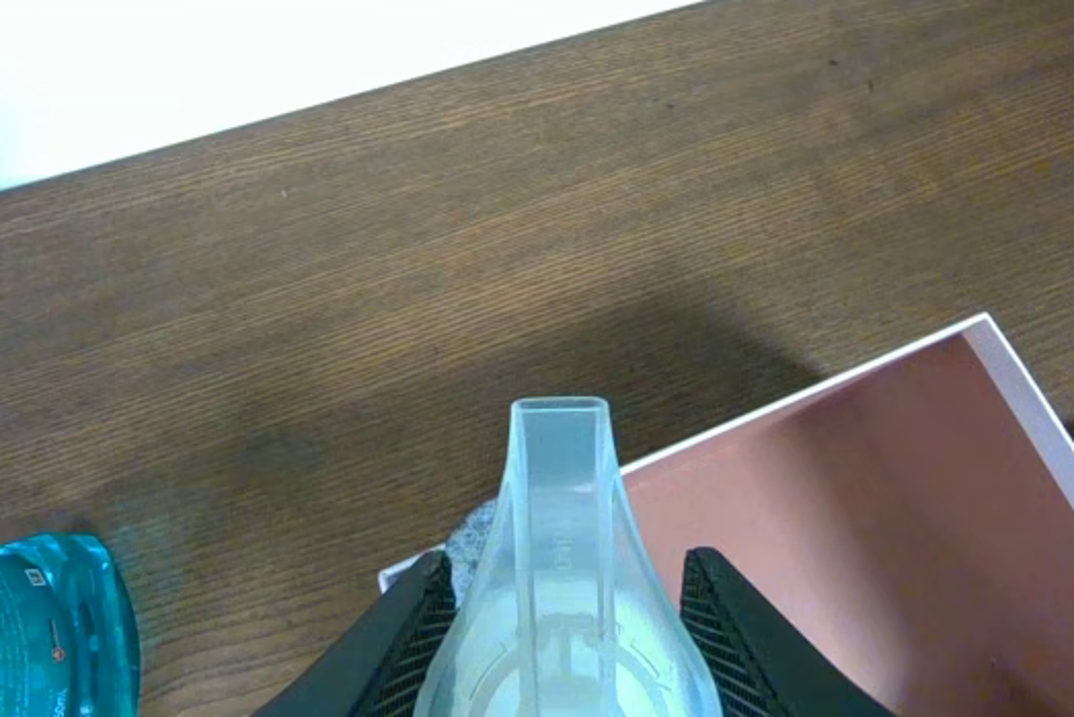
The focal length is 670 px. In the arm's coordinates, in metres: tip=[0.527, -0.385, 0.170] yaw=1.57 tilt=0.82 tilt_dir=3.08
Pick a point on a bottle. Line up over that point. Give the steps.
Bottle: at (29, 654)
Where the gripper would land: (570, 584)
Offset right in the picture ~ -0.147 m
Offset up in the picture ~ -0.019 m
Picture right, in the arm's axes = (cos(yaw), sin(yaw)) = (cos(1.57), sin(1.57)) = (0.001, 1.000)
Picture up, in the arm's axes = (-sin(yaw), cos(yaw)) = (-1.000, 0.001)
Move = offset right * picture right + offset up * picture up = -0.147 * (0.001, 1.000) + (-0.019) * (-1.000, 0.001) = (0.019, -0.147) m
New position = tip + move = (0.527, -0.385) + (0.019, -0.147) = (0.546, -0.532) m
Length of the move = sqrt(0.019**2 + (-0.147)**2) = 0.148 m
Lined up before the move (within 0.02 m)? 0.148 >= 0.02, so no
